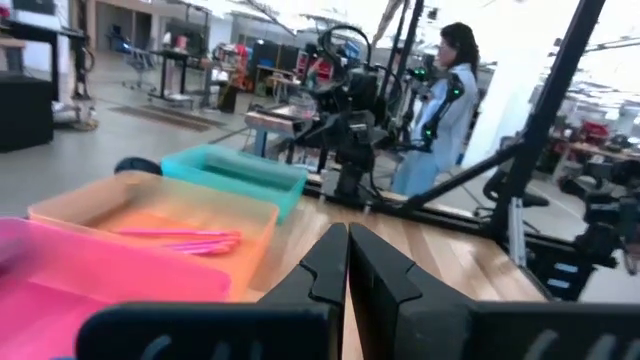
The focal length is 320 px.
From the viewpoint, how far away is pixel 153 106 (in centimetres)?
510.2

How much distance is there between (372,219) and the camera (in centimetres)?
71.1

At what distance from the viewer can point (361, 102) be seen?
0.637m

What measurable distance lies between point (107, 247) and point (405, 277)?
0.355 m

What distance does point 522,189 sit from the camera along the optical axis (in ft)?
2.319

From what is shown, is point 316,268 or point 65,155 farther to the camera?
point 65,155

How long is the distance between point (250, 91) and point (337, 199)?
439.9cm

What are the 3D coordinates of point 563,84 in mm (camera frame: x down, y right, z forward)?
(-196, 481, 638)

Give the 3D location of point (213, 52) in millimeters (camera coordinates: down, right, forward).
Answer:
(-1902, -1580, 4690)

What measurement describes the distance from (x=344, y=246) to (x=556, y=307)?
53 millimetres

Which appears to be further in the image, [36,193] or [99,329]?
[36,193]

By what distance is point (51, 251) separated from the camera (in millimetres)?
338

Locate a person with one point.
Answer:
(466, 104)

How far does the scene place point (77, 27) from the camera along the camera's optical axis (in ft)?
12.873

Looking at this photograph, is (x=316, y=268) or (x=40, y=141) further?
(x=40, y=141)

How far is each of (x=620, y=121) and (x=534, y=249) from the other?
4593mm

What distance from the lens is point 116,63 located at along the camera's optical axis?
207.63 inches

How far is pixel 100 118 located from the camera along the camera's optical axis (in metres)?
4.179
